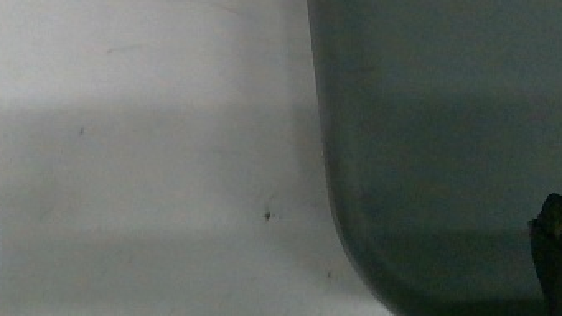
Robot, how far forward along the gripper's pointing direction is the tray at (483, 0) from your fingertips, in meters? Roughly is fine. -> 0.06 m
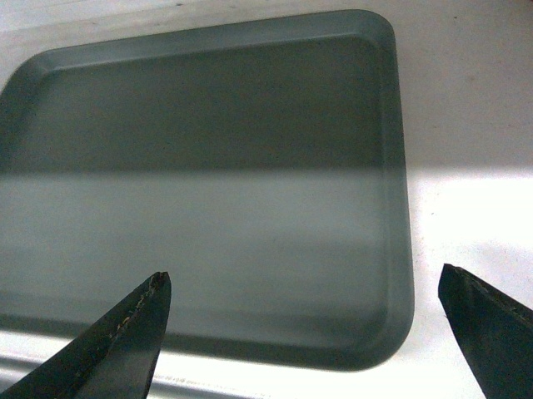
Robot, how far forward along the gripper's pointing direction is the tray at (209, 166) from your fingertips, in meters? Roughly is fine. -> 0.13 m
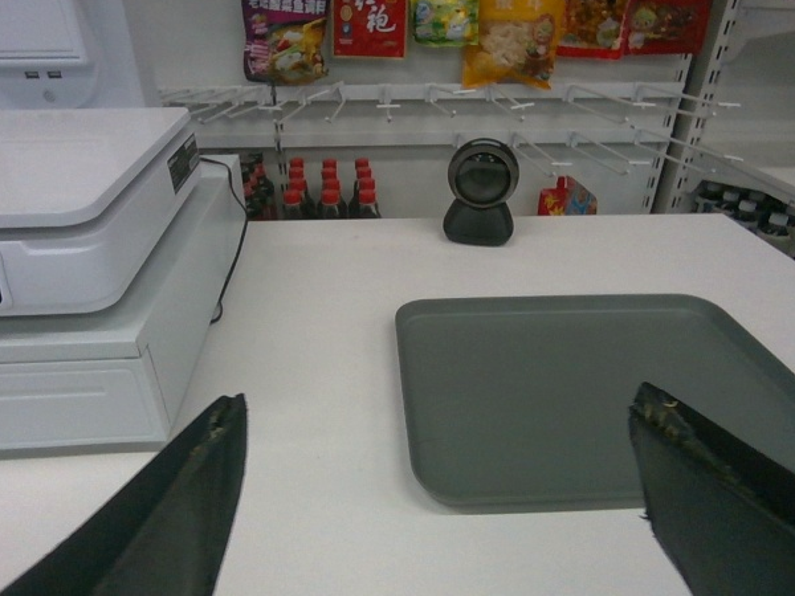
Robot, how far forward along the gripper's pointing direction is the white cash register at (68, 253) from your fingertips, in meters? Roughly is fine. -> 0.22 m
